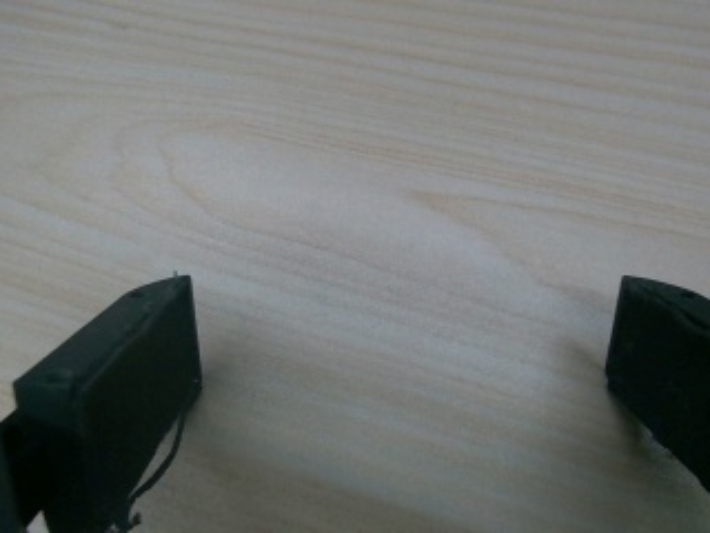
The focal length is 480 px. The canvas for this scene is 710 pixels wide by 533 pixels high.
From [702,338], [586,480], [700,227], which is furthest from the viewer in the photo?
[700,227]

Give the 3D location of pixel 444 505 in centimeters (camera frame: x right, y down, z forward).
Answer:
(1.7, 4.4, 8.9)

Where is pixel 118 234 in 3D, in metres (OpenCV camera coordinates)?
(-0.058, -0.008, 0.118)

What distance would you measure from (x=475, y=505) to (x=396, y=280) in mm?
49

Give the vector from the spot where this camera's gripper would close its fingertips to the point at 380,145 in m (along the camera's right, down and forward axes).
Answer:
(-0.003, -0.039, 0.019)

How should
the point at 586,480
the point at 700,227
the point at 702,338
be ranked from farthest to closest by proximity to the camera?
the point at 700,227
the point at 586,480
the point at 702,338

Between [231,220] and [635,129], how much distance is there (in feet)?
0.370

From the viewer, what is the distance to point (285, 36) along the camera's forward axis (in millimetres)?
153

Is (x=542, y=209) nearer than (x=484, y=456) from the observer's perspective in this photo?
No

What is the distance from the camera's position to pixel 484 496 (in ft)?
0.294

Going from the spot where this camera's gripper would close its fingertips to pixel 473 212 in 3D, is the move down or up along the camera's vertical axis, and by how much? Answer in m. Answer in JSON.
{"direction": "up", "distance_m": 0.020}

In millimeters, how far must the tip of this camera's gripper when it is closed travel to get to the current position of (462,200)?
30

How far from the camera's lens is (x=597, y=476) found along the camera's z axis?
0.091m

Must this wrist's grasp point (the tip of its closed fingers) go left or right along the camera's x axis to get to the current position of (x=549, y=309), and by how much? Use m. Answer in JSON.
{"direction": "right", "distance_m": 0.033}

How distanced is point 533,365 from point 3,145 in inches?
5.84

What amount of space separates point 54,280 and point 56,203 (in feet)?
0.075

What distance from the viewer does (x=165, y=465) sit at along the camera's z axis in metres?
0.093

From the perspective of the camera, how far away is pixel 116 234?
4.66 inches

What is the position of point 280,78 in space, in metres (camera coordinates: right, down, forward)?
(-0.022, -0.056, 0.144)

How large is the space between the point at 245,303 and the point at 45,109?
0.089 m

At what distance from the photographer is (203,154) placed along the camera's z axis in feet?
0.428

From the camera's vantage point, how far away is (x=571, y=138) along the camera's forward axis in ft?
0.431

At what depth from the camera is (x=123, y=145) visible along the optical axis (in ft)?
0.434

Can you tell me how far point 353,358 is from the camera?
0.103m

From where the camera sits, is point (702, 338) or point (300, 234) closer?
point (702, 338)

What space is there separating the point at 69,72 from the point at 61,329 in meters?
0.086

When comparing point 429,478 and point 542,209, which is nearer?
point 429,478
